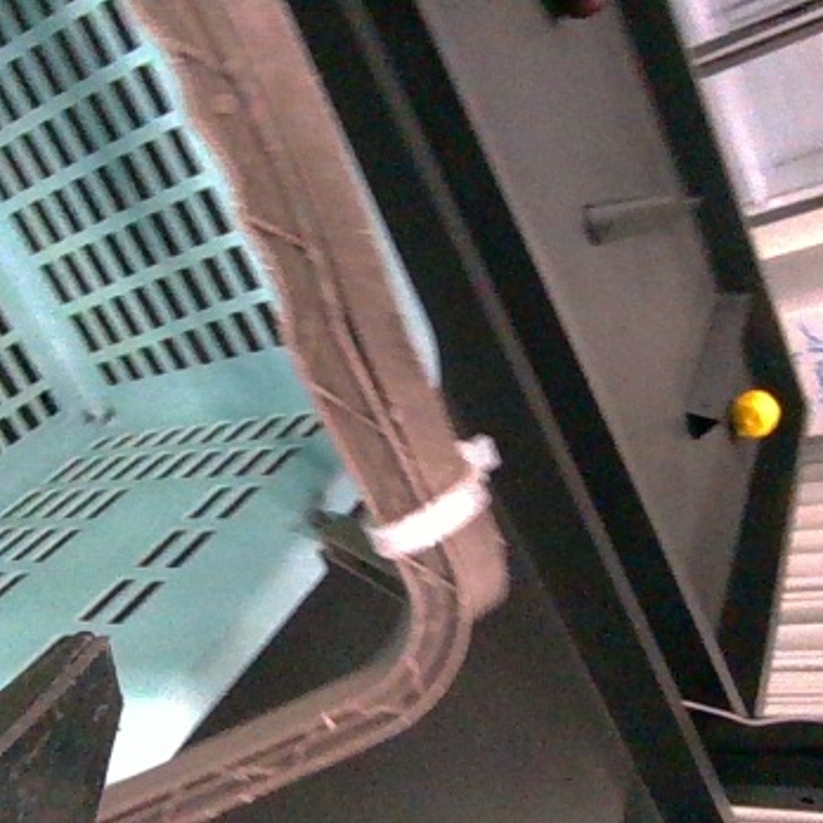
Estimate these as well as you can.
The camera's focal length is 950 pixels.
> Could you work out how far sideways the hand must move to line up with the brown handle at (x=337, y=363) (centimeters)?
left by 2.3 cm
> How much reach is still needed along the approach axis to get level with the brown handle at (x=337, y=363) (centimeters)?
10.2 cm
